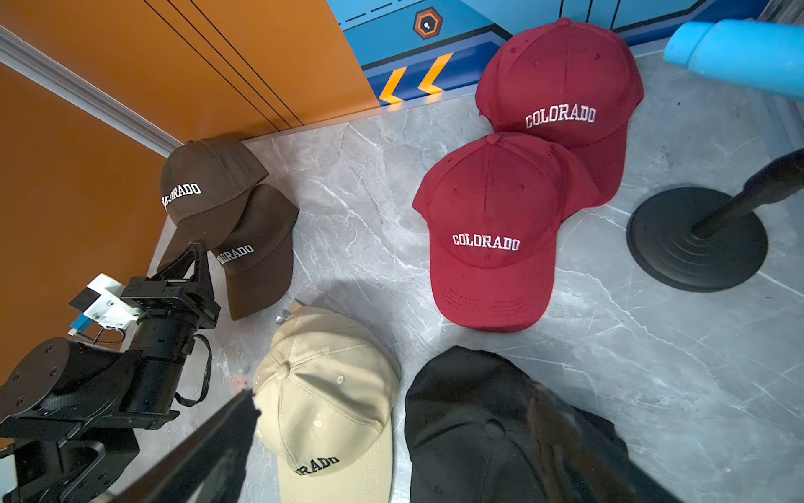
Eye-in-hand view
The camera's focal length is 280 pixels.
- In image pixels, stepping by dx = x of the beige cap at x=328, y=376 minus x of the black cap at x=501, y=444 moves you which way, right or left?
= left
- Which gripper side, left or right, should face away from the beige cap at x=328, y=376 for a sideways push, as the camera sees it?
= right
